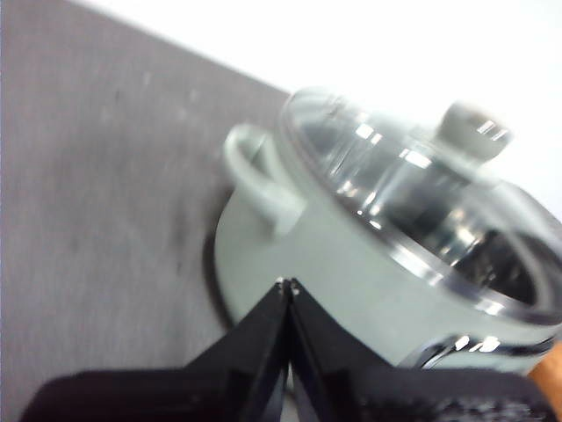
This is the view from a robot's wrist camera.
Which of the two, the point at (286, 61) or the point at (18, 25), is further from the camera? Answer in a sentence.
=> The point at (286, 61) is more distant.
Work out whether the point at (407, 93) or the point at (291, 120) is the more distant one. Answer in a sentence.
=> The farther one is the point at (407, 93).
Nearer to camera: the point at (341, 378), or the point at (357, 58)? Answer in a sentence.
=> The nearer one is the point at (341, 378).
